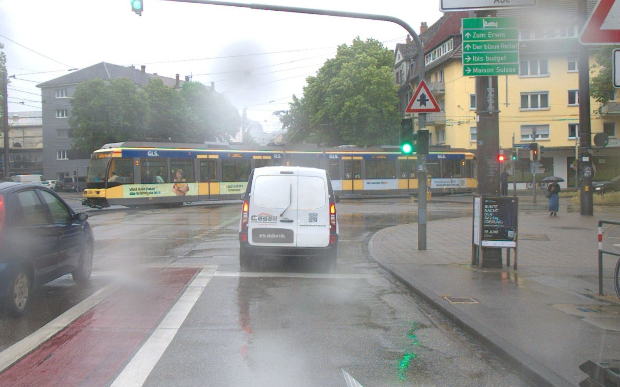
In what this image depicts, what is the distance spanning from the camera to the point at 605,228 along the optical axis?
8.93 meters

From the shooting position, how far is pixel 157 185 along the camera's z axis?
32.5 metres

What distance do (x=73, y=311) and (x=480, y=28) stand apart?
8.32 metres

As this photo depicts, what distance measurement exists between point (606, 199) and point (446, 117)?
26130 millimetres

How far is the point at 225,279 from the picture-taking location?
10.1m

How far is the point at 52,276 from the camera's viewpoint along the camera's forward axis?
791cm

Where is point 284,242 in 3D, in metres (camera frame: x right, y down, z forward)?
(-0.44, 0.78, 10.70)

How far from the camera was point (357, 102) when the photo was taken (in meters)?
61.8

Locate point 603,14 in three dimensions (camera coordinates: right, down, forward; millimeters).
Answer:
(1745, -1017, 3807)

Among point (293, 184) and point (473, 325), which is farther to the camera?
point (293, 184)

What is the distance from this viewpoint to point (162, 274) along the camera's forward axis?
10261 millimetres

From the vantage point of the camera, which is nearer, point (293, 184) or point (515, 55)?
point (293, 184)

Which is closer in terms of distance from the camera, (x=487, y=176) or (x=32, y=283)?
(x=32, y=283)

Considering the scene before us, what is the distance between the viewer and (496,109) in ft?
38.4

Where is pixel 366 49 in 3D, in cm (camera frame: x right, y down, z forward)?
(106, -258, 1193)

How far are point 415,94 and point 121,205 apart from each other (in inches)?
799

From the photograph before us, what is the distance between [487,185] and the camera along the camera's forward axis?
11.8 metres

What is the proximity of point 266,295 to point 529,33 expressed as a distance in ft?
21.1

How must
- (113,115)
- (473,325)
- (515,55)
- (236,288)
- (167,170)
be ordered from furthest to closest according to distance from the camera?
(113,115)
(167,170)
(515,55)
(236,288)
(473,325)

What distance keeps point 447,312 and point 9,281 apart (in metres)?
4.97

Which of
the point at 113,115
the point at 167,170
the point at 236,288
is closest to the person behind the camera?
the point at 236,288

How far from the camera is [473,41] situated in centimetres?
1156

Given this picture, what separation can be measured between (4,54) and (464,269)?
76.8 metres
